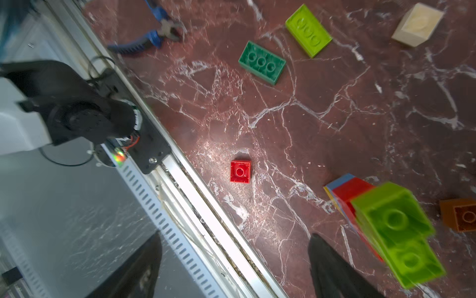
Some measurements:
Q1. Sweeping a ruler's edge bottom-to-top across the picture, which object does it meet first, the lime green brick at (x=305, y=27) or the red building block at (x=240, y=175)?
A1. the red building block

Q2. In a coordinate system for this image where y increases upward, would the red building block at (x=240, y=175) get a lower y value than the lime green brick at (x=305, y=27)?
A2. yes

